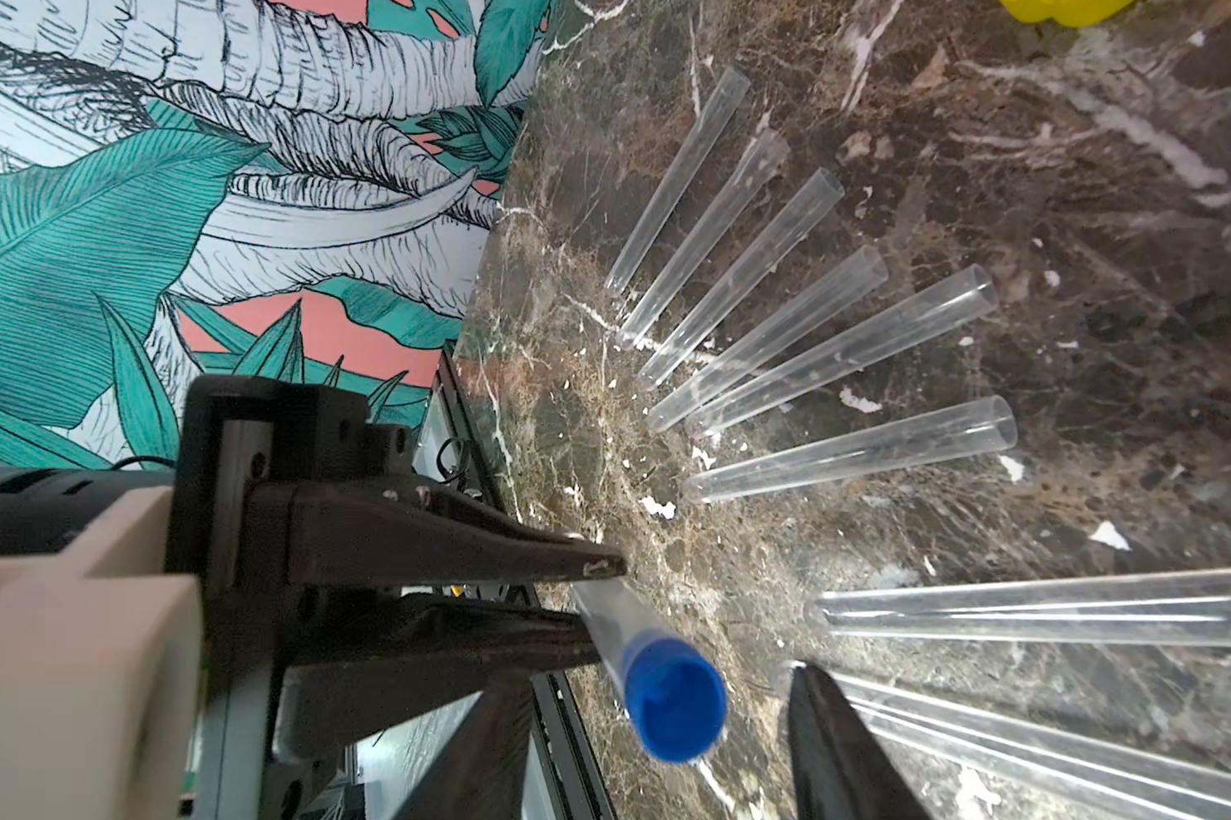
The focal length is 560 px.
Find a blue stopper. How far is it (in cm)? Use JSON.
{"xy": [676, 699], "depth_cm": 9.1}
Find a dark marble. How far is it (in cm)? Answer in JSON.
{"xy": [1214, 349], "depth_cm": 13.8}
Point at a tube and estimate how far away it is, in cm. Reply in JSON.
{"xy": [970, 429], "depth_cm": 18.1}
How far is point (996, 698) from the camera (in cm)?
16.4
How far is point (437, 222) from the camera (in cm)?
68.7
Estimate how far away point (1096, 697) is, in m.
0.15
